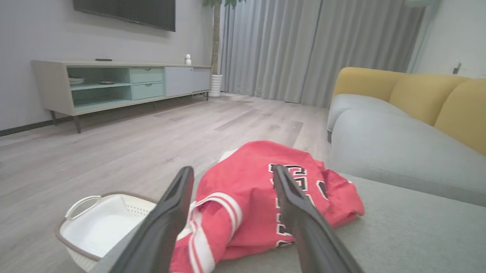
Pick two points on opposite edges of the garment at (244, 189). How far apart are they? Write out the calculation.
Physical size ~ 14.8 cm
Edge pixels: (230, 156), (270, 248)
Size in the image = sqrt((270 - 230)**2 + (248 - 156)**2) = 100 px
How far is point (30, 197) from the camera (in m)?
0.848
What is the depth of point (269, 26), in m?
3.493
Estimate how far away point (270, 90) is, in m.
3.837
